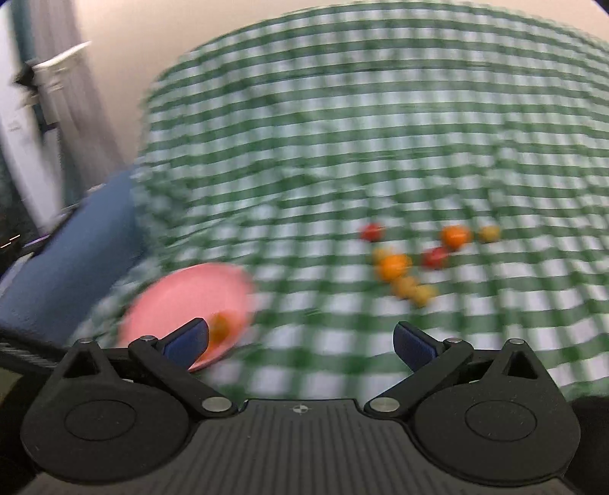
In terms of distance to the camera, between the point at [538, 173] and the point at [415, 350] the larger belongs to the point at [538, 173].
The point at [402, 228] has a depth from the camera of 43.5 centimetres.
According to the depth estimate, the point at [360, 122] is 57.0 centimetres from the camera.
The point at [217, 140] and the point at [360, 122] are 34.2 centimetres apart.
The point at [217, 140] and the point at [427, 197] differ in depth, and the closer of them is the point at [427, 197].
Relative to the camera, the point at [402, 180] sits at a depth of 51.5 centimetres.
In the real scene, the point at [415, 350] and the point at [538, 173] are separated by 57.6 centimetres, point to point.
